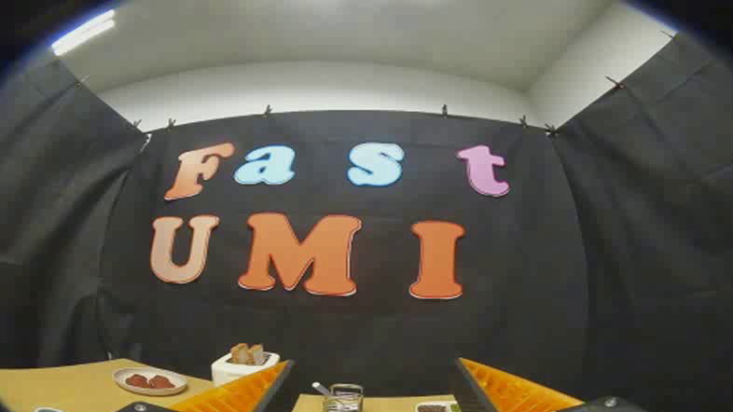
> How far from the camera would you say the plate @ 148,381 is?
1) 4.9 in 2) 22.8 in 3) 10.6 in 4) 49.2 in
2)
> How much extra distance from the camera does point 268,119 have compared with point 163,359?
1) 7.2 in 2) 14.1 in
2)
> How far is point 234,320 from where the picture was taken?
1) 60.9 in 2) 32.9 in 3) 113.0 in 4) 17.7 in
2)
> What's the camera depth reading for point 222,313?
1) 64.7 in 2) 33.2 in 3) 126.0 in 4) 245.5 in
2)
